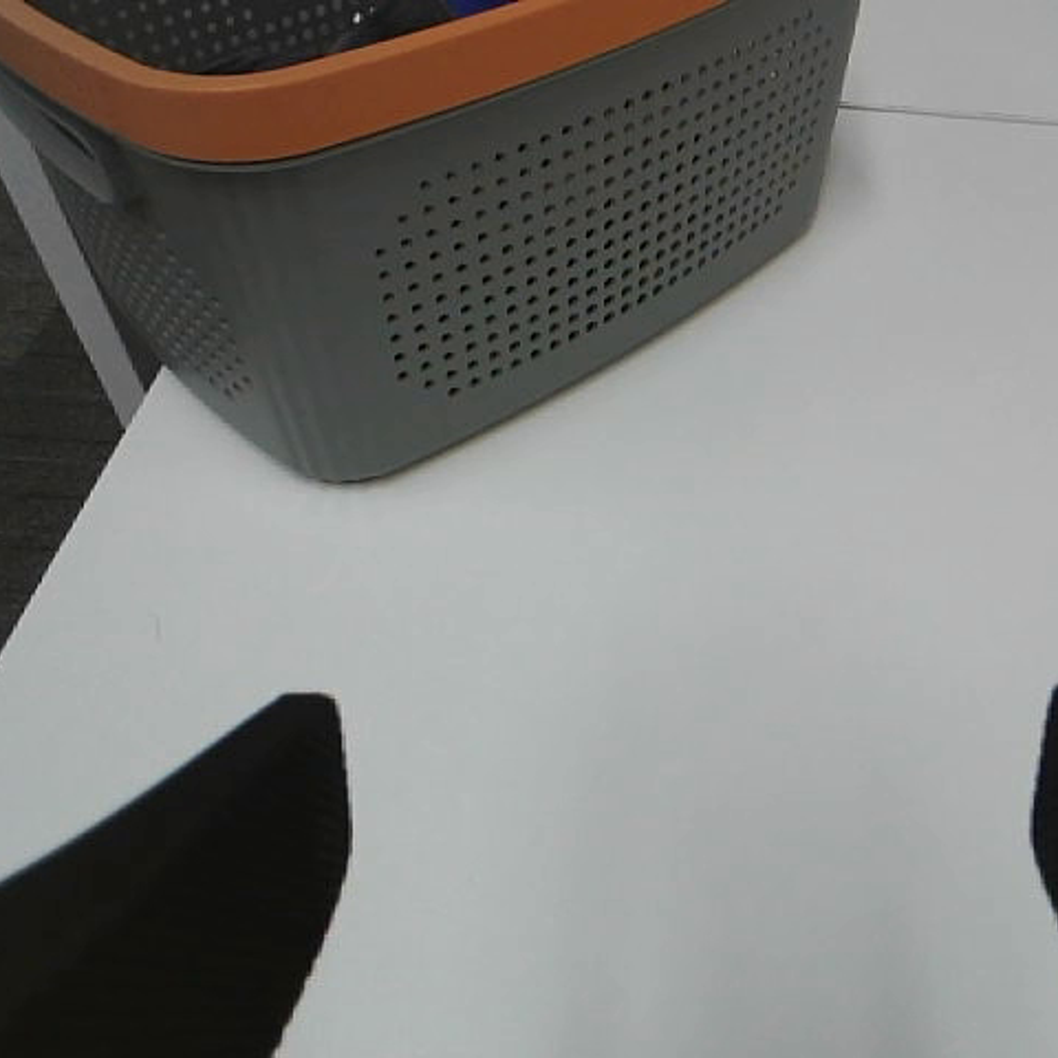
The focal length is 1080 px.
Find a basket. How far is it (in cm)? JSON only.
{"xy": [563, 243], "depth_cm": 44.9}
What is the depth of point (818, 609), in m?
0.444
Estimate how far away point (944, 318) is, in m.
0.570
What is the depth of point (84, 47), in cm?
32.9
